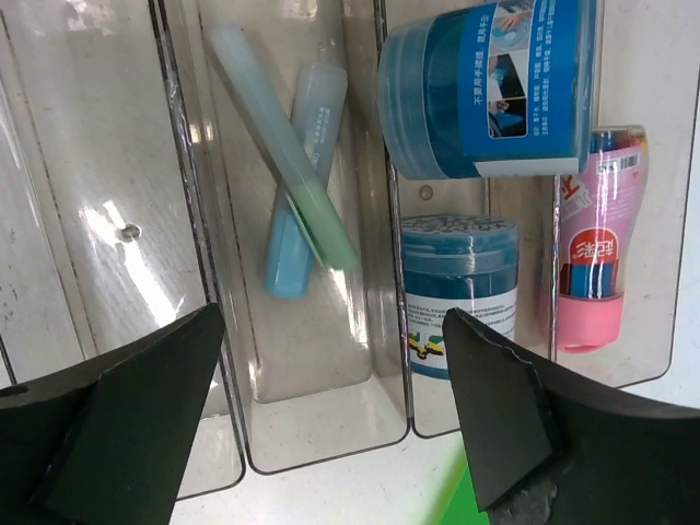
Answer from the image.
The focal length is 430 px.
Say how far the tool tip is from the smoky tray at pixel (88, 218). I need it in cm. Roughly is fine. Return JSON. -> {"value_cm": 14}
